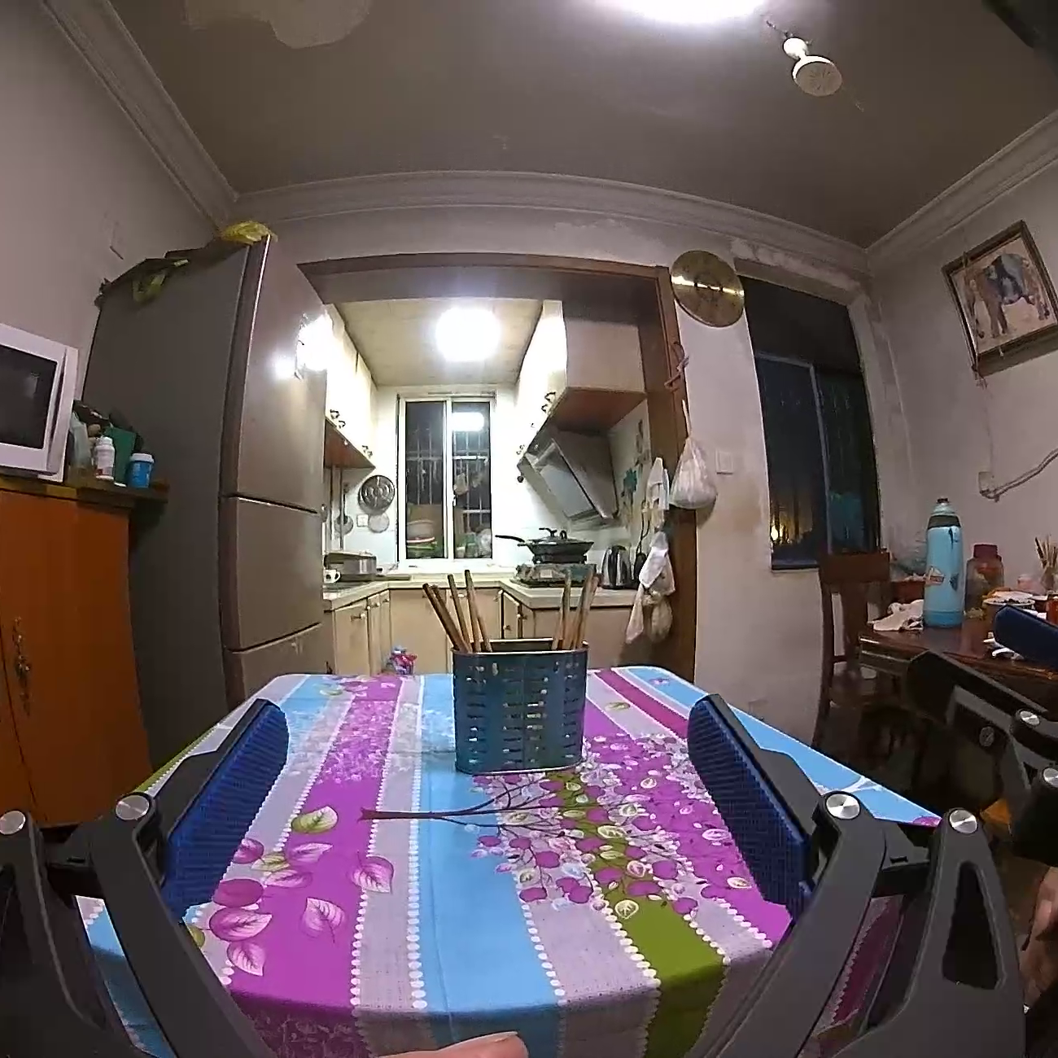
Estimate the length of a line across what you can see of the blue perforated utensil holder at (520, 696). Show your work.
Actual size ~ 14.1 cm
Edges: (453, 706), (583, 706)
Size in the image = 583 - 453 = 130 px
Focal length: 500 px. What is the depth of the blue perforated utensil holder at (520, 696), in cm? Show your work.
Distance from the camera = focal length * actual size / size in the image = 500 * 14.1 / 130 = 54.2 cm
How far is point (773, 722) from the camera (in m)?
1.735
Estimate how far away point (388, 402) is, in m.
3.851
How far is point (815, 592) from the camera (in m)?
1.755
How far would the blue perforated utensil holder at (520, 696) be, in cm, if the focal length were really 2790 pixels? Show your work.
Distance from the camera = focal length * actual size / size in the image = 2790 * 14.1 / 130 = 302.6 cm
